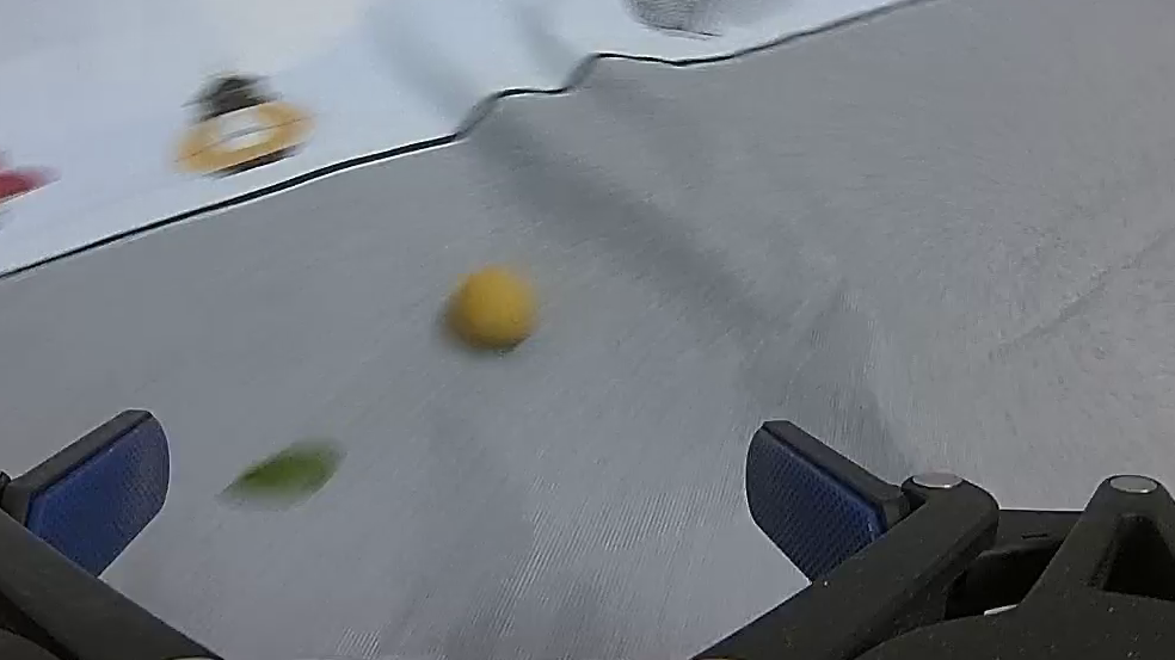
- the small yellow fruit at 490,310 - width: 2.8 cm
- depth to the small yellow fruit at 490,310: 28.7 cm
